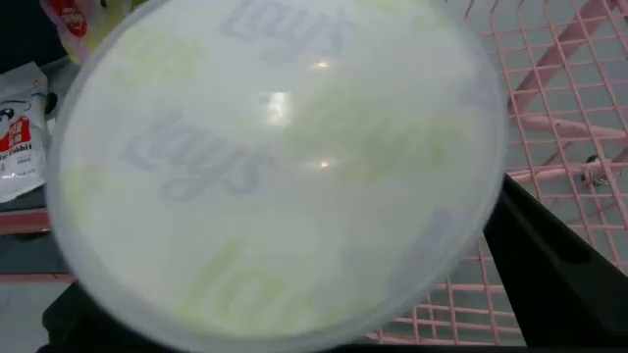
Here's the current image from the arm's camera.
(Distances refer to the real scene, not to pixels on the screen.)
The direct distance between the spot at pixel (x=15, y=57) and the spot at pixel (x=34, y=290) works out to 832 mm.
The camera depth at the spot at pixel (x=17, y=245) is 1054 mm.
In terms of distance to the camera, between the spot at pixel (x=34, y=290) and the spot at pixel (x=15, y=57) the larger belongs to the spot at pixel (x=34, y=290).
